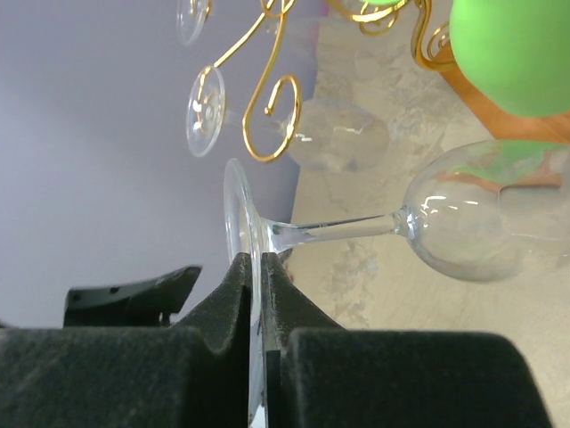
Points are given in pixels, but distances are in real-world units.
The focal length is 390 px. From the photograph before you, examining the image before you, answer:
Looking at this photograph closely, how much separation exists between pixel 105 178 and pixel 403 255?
0.48 m

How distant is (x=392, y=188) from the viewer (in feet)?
1.90

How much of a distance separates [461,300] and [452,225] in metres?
0.36

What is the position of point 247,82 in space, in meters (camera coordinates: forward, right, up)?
(0.711, -0.071, 0.241)

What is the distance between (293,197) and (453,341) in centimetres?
77.5

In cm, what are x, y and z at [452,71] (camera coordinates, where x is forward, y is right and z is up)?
(48.8, 20.5, 17.4)

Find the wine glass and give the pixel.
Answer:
(500, 209)

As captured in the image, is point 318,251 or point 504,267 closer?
point 504,267

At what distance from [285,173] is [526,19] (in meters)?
0.60

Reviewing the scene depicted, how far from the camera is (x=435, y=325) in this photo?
0.51 meters

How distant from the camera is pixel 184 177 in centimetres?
68.8

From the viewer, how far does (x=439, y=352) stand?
0.03m

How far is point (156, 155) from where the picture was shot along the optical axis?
65.2 cm

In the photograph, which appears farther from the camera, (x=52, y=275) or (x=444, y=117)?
(x=52, y=275)

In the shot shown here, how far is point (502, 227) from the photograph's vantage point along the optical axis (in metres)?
0.16

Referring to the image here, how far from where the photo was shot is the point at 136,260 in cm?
67.3

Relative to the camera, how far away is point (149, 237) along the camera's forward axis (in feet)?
2.22

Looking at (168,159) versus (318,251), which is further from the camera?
(318,251)
